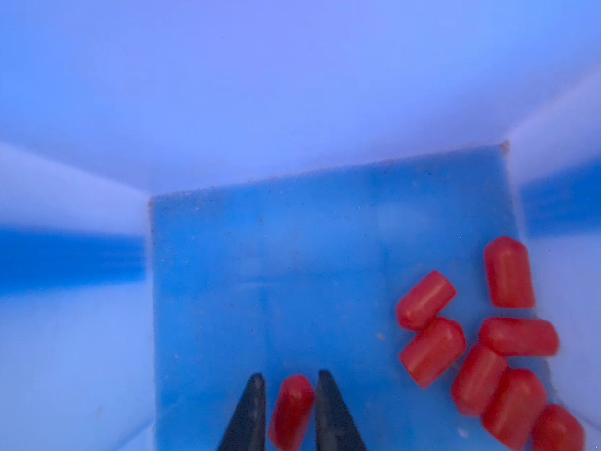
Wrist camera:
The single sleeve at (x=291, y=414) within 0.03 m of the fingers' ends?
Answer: Yes
